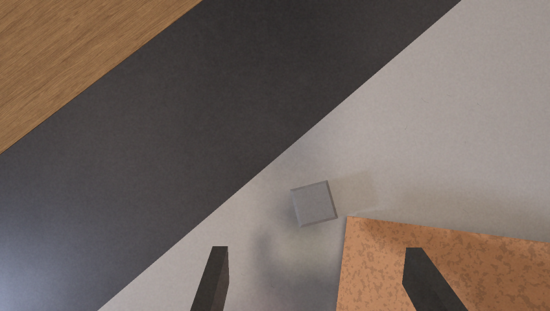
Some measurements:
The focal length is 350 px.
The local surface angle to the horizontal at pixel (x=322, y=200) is 0°.
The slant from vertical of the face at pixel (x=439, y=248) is 43°.
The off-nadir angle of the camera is 11°.
